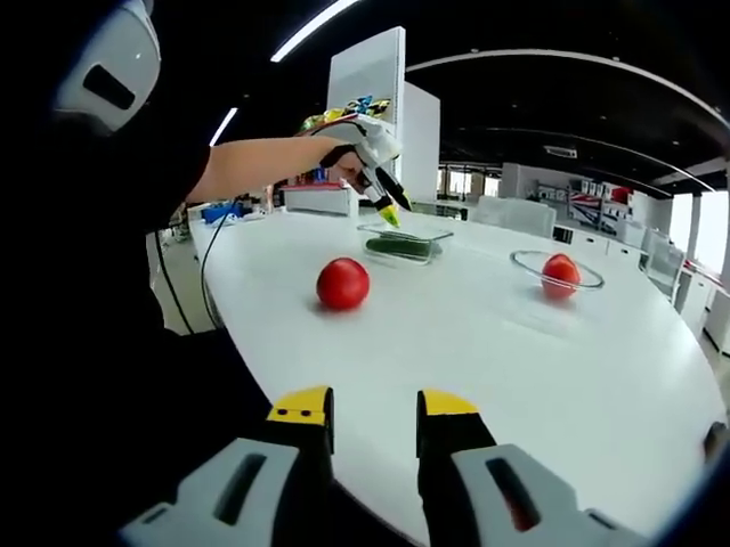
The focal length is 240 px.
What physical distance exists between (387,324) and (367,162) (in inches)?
11.74

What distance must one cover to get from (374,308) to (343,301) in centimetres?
4.6

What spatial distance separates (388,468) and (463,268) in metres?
0.435

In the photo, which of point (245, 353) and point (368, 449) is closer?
point (368, 449)

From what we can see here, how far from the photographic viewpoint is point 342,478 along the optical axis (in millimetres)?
108

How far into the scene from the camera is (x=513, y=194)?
198.38 inches

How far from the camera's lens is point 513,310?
319 millimetres

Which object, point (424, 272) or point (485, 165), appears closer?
point (424, 272)

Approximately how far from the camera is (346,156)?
415mm

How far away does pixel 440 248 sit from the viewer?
51.2 centimetres

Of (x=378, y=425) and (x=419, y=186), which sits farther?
(x=419, y=186)

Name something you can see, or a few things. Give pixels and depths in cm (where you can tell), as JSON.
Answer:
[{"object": "loose tomato", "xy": [342, 284], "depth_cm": 29.7}, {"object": "round glass bowl", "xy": [519, 264]}]

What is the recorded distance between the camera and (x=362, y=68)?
1.230 metres

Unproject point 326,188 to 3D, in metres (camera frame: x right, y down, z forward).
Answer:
(-0.282, -0.462, 1.216)

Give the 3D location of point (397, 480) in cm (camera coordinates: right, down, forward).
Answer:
(1.1, 12.8, 10.8)

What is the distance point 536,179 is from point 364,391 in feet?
21.448

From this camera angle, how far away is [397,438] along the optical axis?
5.54 inches

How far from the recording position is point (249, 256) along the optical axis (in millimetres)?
524
